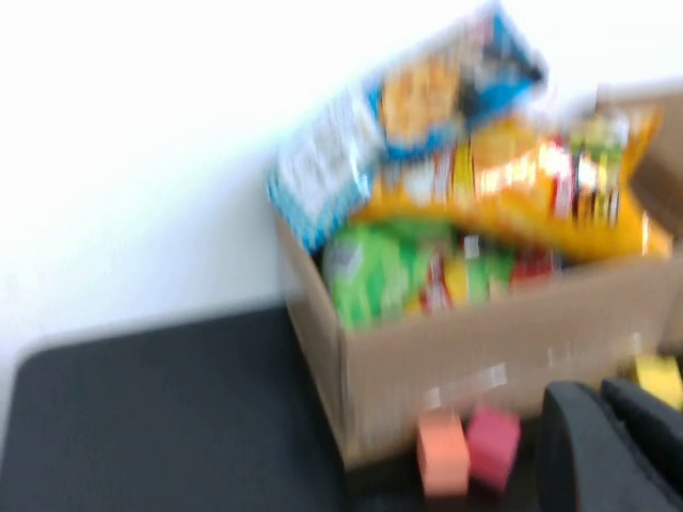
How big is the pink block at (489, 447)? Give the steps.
True size ≈ 6.0 cm
Edge pixels: (480, 480), (501, 411)
Size in pixels = √((501 − 480)² + (480 − 411)²) = 72 px
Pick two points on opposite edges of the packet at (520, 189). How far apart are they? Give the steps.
True size ≈ 20.5 cm
Edge pixels: (372, 196), (627, 185)
Size in pixels = √((627 − 372)² + (196 − 185)²) = 255 px
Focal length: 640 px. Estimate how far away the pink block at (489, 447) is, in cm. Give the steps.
Distance from the camera = focal length × true size / size in pixels = 640 × 6.0 / 72 = 53.3 cm
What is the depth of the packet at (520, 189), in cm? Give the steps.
Distance from the camera = focal length × true size / size in pixels = 640 × 20.5 / 255 = 51.5 cm
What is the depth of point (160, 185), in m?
0.601
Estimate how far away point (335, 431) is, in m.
0.563
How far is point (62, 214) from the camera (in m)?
0.594
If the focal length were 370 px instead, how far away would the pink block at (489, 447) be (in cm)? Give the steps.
Distance from the camera = focal length × true size / size in pixels = 370 × 6.0 / 72 = 30.8 cm
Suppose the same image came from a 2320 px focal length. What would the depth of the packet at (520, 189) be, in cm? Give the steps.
Distance from the camera = focal length × true size / size in pixels = 2320 × 20.5 / 255 = 186.5 cm
